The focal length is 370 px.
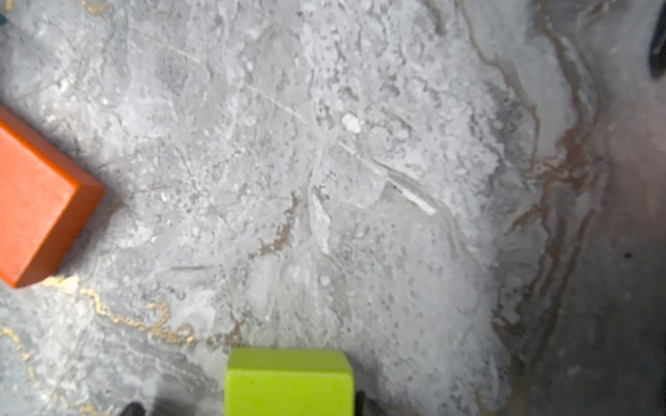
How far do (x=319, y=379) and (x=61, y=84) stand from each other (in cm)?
9.3

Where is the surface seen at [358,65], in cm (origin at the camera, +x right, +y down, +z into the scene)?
(0.5, -3.4, 9.7)

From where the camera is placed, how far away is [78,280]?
8.4 cm

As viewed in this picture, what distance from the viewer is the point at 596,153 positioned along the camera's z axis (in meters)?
0.11

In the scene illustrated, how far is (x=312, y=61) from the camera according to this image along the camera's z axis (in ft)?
0.31

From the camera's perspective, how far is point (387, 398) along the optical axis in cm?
9.9

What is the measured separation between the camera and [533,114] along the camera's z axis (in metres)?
0.11

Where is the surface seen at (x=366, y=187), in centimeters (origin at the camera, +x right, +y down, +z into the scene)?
(0.7, -0.5, 9.8)

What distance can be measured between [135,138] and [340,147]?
0.173ft

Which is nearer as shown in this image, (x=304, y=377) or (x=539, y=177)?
(x=304, y=377)

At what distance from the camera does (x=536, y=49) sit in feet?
0.35

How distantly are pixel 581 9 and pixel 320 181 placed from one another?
75 millimetres

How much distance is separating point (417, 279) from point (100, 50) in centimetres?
9.8

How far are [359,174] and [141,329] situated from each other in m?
0.07

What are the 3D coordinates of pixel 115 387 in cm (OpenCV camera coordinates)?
(-5.7, 4.4, 8.6)

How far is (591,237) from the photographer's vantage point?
0.11 meters

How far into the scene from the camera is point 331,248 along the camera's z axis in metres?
0.10

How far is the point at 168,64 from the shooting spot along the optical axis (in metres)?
0.09

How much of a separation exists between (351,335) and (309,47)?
69 millimetres

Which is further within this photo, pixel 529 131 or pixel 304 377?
pixel 529 131
